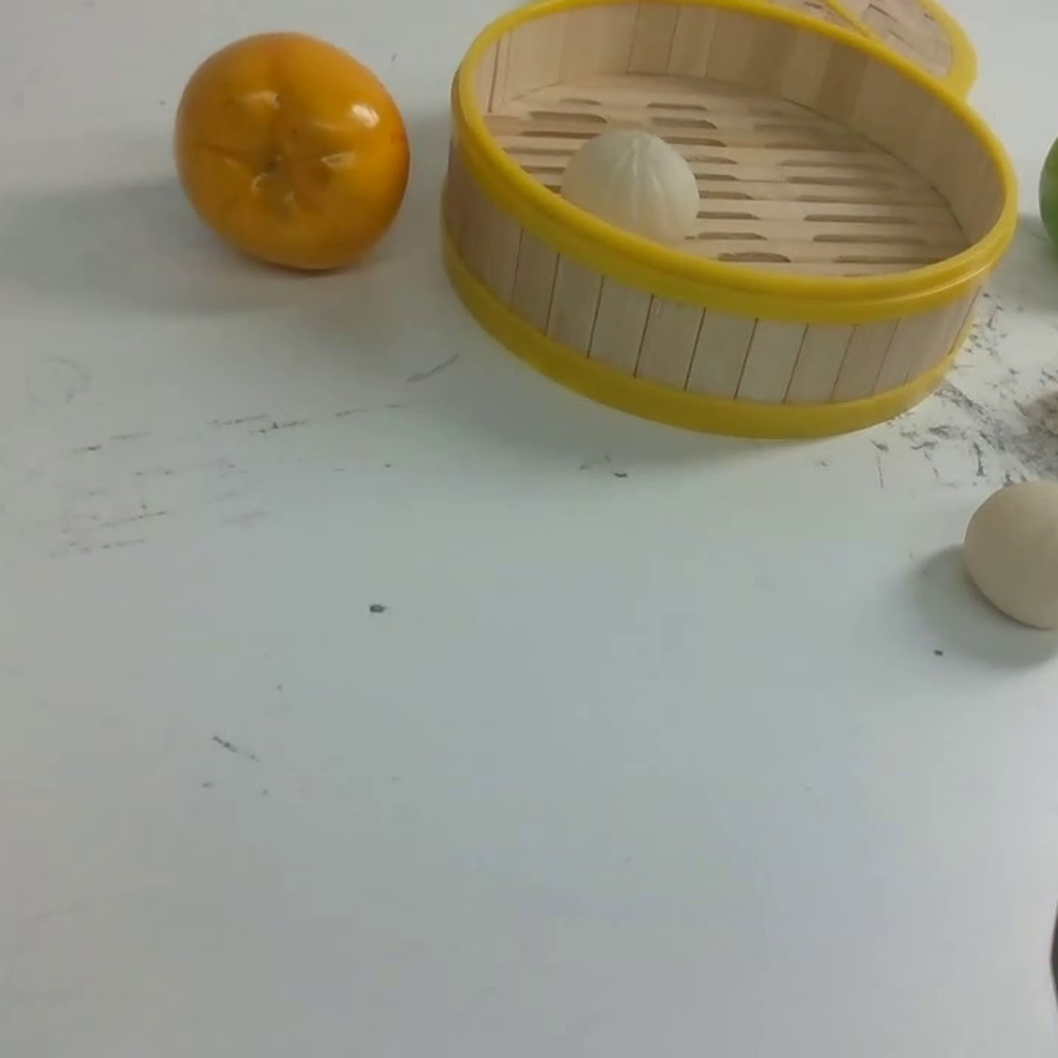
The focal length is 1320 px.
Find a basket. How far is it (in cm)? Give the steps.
Pixel: (776, 328)
Edges: (445, 186), (1007, 244)
Size in pixels = sqrt((1007 - 445)^2 + (244 - 186)^2) = 565 px
Physical size ≈ 20.8 cm
Depth = focal length * physical size / size in pixels = 1320 * 20.8 / 565 = 48.6 cm
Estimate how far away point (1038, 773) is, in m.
0.40
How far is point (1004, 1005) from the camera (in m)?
0.34
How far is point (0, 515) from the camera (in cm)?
39.3
